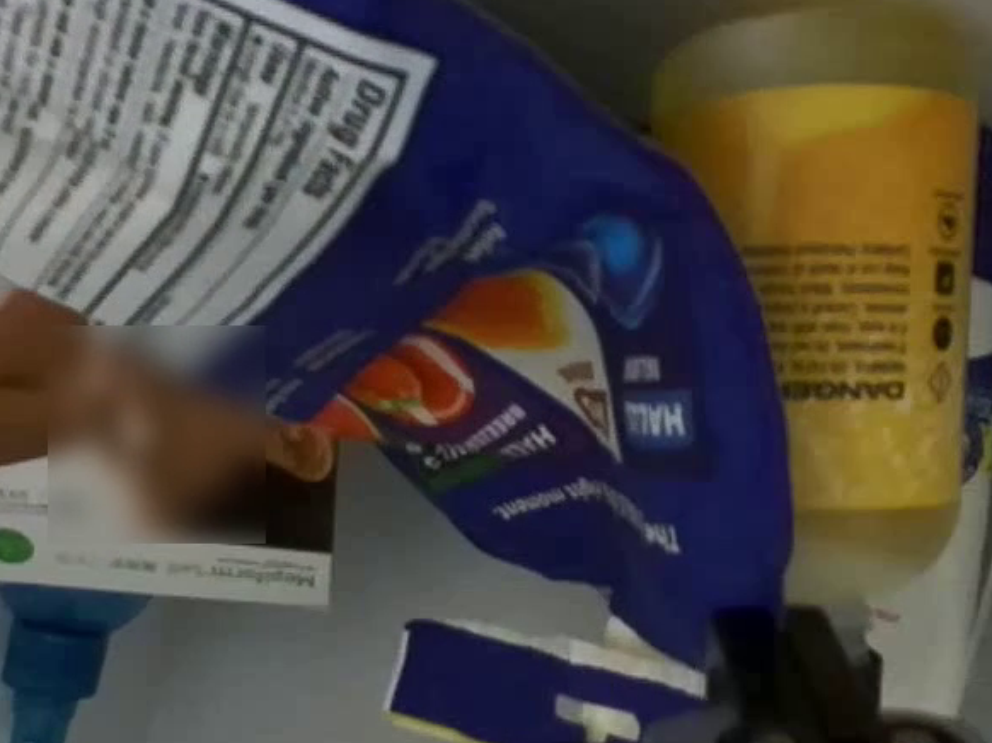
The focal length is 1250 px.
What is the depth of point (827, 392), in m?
0.169
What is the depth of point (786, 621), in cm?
16.1
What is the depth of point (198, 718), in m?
0.436
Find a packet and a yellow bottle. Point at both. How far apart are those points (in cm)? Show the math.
Packet: at (449, 224), depth ≈ 16.7 cm
Yellow bottle: at (812, 101), depth ≈ 16.4 cm
Offset across the image ≈ 5.0 cm
Depth offset = 16.7 − 16.4 = 0.3 cm
Total distance = √(offset across the image² + depth offset²) = √(5.0² + 0.3²) = 5.0 cm
